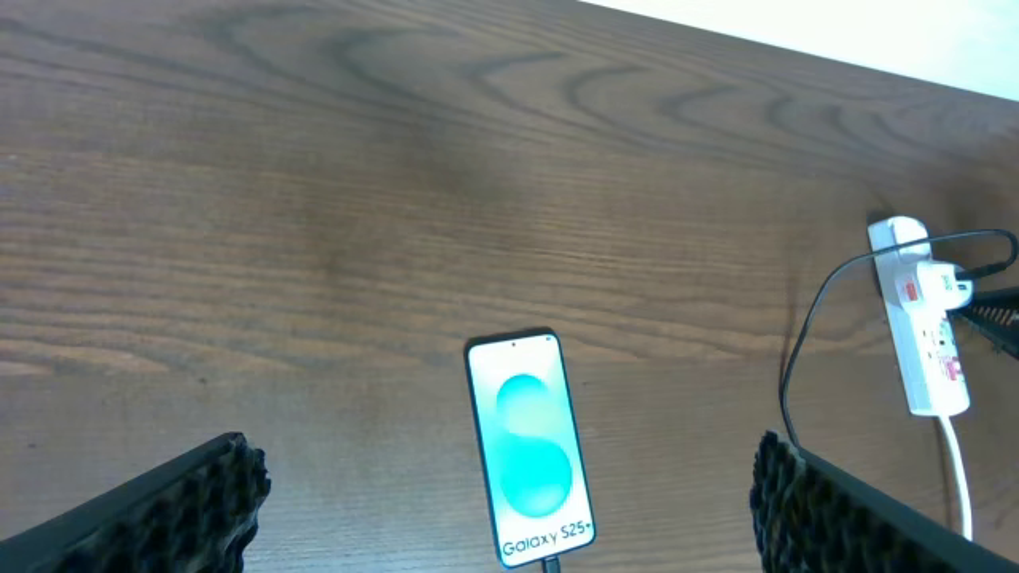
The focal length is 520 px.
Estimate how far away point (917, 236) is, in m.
0.542
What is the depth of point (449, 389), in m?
0.375
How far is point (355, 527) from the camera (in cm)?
33.4
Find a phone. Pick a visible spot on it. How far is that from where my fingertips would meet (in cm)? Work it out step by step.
Where the fingertips would meet: pixel (508, 470), depth ≈ 9.5 cm
Phone: pixel (529, 443), depth ≈ 37.6 cm
Ahead = object depth - fingertip depth = 37.6 - 9.5 = 28.1 cm
Right of the fingertips ≈ 1.2 cm
Down from the fingertips ≈ 8.0 cm
Total distance = √(ahead² + right² + down²) = √(28.1² + 1.2² + 8.0²) = 29.2 cm
